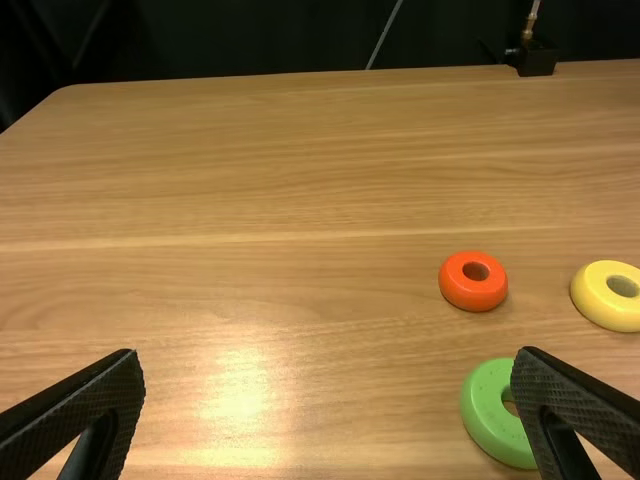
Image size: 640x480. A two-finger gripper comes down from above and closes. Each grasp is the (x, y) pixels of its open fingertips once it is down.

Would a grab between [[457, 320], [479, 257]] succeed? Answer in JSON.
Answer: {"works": true}

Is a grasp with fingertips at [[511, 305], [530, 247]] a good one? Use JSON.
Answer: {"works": false, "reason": "finger_hits_object"}

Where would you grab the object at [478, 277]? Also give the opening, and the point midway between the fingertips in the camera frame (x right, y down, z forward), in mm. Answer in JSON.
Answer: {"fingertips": [[422, 273], [521, 305]], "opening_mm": 65, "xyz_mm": [98, 34, 260]}

